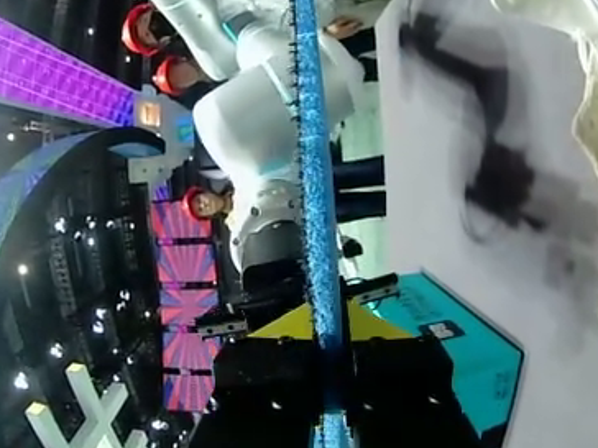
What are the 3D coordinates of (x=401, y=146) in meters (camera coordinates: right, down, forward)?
(0.230, -0.173, 0.747)

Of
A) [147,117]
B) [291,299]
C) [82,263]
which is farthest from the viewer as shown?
[147,117]

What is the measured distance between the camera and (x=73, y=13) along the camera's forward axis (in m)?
3.996

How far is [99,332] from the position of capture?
208.45 inches

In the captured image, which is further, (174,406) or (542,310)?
(174,406)

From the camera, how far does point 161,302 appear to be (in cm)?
672.4

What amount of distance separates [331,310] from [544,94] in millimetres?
337

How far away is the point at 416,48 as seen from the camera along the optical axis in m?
0.584

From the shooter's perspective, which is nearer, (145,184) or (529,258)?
(529,258)

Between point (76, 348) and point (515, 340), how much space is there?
6220 millimetres

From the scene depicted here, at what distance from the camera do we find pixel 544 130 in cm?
28.3

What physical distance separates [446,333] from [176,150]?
6909 millimetres

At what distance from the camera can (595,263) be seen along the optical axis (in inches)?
9.06

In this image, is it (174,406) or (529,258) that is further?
(174,406)

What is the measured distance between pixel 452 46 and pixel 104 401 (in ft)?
21.629

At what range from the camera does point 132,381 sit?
5867 millimetres

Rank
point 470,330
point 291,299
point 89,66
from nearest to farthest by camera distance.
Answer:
point 291,299
point 470,330
point 89,66

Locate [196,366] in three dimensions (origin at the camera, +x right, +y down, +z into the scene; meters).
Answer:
(-2.249, 3.077, 6.805)

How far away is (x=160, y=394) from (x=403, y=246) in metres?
7.724

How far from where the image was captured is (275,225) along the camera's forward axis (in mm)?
289

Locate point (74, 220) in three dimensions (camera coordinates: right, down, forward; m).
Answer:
(-3.747, 0.077, 4.927)

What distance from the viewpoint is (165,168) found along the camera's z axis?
6.605 m

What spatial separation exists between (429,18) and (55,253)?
18.855 ft
